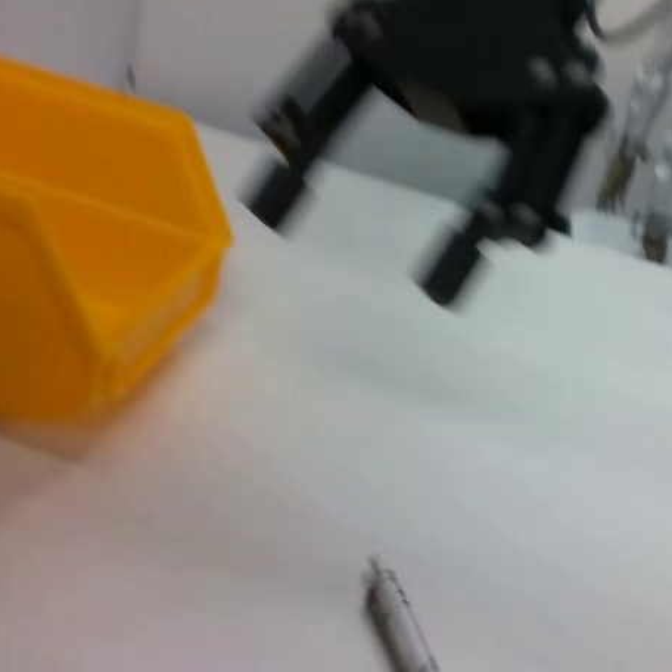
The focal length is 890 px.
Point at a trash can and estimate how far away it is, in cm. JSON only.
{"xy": [67, 289], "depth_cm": 35.7}
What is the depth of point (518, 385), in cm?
54.5
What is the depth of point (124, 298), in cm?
49.9
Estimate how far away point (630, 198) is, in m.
2.392
